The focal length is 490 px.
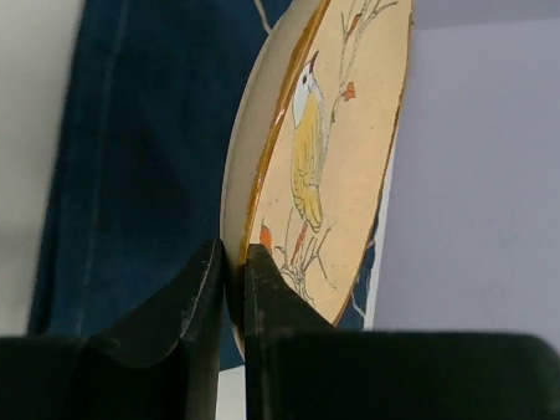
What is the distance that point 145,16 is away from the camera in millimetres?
249

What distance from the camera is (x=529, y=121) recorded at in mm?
650

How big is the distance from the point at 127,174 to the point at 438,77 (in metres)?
0.580

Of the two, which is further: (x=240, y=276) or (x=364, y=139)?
(x=364, y=139)

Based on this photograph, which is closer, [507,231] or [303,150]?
[303,150]

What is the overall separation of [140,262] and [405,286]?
52.0 cm

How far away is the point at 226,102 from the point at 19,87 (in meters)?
0.147

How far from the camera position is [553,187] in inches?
24.93

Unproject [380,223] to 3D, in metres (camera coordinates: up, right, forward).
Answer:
(-0.018, 0.142, 0.696)

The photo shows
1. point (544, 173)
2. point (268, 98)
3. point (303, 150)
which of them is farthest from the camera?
point (544, 173)

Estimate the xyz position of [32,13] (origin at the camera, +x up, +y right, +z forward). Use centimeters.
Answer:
(8.3, -10.5, 19.7)

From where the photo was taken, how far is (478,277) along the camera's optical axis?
0.666 meters

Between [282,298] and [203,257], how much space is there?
0.117 ft

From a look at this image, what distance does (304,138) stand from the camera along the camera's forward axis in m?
0.202

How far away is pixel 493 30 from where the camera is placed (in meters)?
0.678

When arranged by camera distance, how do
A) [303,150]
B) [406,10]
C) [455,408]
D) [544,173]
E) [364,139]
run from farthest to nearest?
[544,173] → [364,139] → [406,10] → [303,150] → [455,408]

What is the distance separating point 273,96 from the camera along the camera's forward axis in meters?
0.119

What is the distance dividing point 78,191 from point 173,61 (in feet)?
0.314

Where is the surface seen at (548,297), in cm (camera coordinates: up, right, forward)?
(-11.0, 33.7, 62.7)

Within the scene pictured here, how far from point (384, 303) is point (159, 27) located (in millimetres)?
562

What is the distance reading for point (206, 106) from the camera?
11.88 inches

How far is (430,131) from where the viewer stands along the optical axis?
2.325 ft

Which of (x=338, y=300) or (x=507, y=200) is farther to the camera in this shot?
(x=507, y=200)
